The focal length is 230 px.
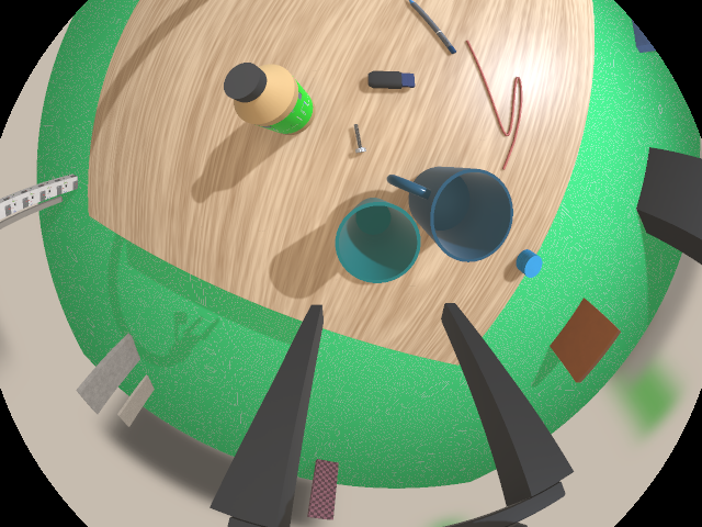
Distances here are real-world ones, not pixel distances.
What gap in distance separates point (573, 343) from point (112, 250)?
3.446 meters

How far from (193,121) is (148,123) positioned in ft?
0.367

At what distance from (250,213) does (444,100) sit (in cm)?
28.7

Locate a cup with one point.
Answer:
(377, 242)

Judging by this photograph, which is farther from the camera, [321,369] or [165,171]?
[321,369]

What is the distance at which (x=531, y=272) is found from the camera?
27.0 cm

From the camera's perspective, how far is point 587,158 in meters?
0.703

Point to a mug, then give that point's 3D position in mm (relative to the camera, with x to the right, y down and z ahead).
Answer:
[460, 210], at (138, -67, 265)

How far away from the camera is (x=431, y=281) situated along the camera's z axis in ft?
1.022

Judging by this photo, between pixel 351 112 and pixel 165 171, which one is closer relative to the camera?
pixel 351 112

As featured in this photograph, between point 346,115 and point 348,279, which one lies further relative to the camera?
point 348,279

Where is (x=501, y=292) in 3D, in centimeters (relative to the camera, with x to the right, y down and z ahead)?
(24.0, 4.6, 31.4)

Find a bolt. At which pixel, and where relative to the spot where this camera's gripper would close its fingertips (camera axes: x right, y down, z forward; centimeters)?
(359, 141), offset (-0.9, -16.4, 11.5)

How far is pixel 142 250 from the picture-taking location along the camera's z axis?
3.527ft

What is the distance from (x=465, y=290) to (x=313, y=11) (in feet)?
1.473

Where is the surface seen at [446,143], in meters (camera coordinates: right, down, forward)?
(0.115, -0.144, 0.236)

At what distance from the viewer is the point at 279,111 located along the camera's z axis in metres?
0.154

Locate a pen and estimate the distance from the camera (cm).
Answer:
(433, 26), 16.4 cm

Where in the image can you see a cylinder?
(529, 262)

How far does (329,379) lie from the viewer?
137.6cm

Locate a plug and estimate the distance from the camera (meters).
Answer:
[391,79], 0.199 meters

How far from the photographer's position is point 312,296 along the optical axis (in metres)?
0.331

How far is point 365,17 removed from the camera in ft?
0.558
